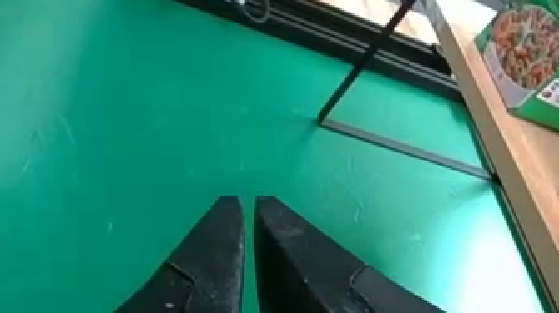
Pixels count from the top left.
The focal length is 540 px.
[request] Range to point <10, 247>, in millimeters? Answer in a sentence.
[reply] I'd estimate 273 millimetres.
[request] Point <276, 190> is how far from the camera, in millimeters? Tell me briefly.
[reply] Somewhere near 400 millimetres.
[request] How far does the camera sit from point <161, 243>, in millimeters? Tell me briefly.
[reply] Close to 322 millimetres.
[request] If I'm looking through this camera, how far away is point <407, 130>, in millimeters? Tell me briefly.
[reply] 539 millimetres, roughly.
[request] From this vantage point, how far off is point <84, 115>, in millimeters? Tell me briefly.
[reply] About 356 millimetres.
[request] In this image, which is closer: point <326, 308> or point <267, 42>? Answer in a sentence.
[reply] Point <326, 308> is closer to the camera.
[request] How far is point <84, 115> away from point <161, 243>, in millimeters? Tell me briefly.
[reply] About 107 millimetres.
